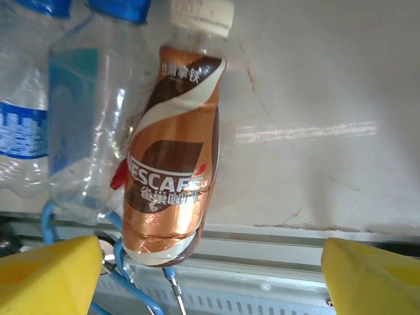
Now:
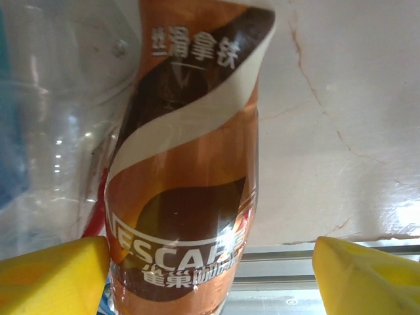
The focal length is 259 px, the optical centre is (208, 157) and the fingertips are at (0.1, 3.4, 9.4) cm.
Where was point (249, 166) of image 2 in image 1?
[206, 138]
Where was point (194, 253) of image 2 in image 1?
[169, 180]
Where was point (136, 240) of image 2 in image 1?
[140, 169]
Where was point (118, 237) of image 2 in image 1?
[131, 170]
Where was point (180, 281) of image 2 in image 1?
[160, 198]
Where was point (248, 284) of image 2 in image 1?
[230, 265]
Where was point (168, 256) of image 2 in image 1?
[155, 179]
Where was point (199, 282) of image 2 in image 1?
[171, 203]
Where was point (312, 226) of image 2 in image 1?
[273, 212]
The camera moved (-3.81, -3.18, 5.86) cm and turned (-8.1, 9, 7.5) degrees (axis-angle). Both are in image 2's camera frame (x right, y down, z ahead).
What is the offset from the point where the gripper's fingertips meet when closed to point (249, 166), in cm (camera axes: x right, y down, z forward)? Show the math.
In image 1: (206, 138)
Lens distortion: small
Without the rotation = (206, 138) rotated by (8.1, -9, -7.5) degrees = (159, 103)
Parallax in x = 159 - 249 = -90 px
Pixels from centre = 159 - 208 = -49 px
Depth = (focal length * move right - pixels from centre * move ahead) / parallax = (259 * (-3.81) - (-49) * 5.86) / (-90) = (-986.79 - (-287.14)) / (-90) = -699.65 / (-90) = 7.8 cm
Right of the camera = (x - centre x) * depth / focal length = (249 - 208) * 7.8 / 259 = 1.2 cm
Down from the camera = (y - centre y) * depth / focal length = (166 - 157) * 7.8 / 259 = 0.3 cm
From the fingertips = (right, down, depth) - fingertips = (1.2, 0.3, 7.8) - (0.1, 3.4, 9.4) = (1.1, -3.1, -1.6) cm
Between the fingers? no
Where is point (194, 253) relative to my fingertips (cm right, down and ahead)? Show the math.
In image 1: (169, 180)
Lens distortion: small
Without the rotation = (169, 180) rotated by (8.1, -9, -7.5) degrees = (127, 151)
Parallax in y = 151 - 253 = -102 px
Pixels from centre = 151 - 157 = -6 px
Depth = (focal length * move down - pixels from centre * move ahead) / parallax = (259 * (-3.18) - (-6) * 5.86) / (-102) = (-823.62 - (-35.16)) / (-102) = -788.46 / (-102) = 7.7 cm
Right of the camera = (x - centre x) * depth / focal length = (194 - 208) * 7.7 / 259 = -0.4 cm
Down from the camera = (y - centre y) * depth / focal length = (253 - 157) * 7.7 / 259 = 2.9 cm
From the fingertips = (right, down, depth) - fingertips = (-0.4, 2.9, 7.7) - (0.1, 3.4, 9.4) = (-0.5, -0.5, -1.7) cm
Between the fingers? maybe
